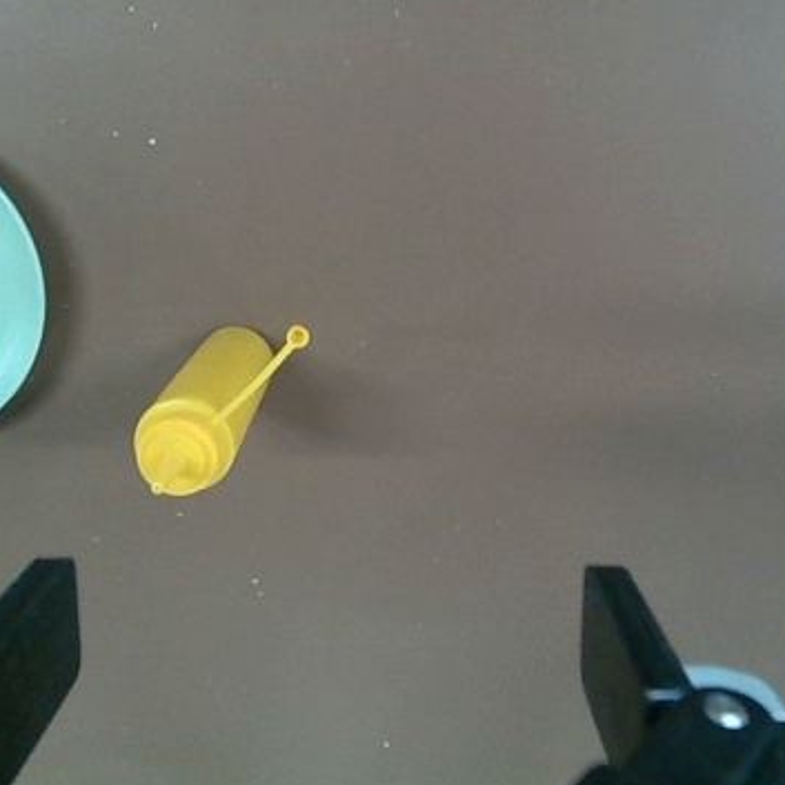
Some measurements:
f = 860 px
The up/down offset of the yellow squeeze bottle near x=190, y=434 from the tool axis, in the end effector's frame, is 41 millimeters down.
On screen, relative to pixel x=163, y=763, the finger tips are higher.
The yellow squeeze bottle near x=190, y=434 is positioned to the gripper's left.
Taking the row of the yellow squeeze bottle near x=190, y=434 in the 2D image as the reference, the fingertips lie below it.
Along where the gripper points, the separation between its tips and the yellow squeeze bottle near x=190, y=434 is 224 millimeters.
